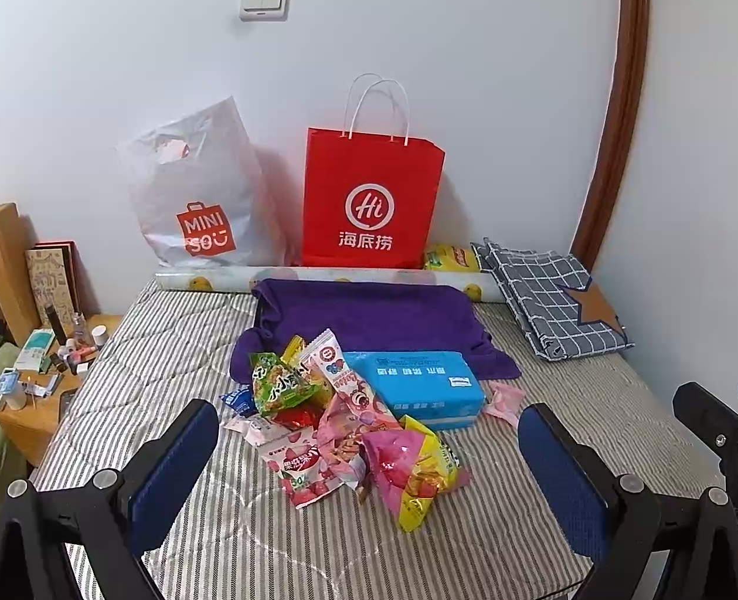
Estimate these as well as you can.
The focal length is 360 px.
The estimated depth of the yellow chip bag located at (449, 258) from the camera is 73.9 cm.
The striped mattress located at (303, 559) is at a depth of 24.3 cm.
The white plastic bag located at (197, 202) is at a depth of 52.2 cm.
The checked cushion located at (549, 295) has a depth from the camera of 65.9 cm.
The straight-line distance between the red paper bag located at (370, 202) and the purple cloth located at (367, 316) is 19.8 cm.
